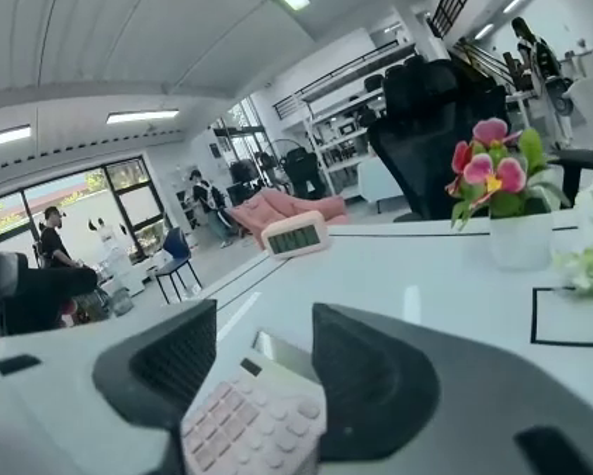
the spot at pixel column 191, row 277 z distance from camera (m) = 2.83
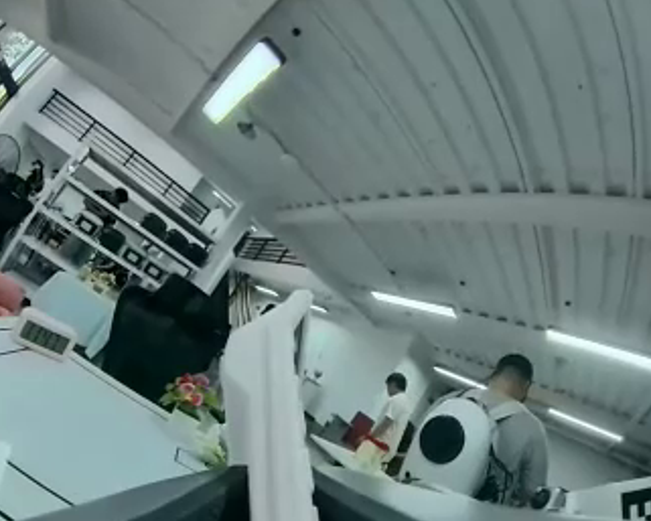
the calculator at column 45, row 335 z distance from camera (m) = 0.48
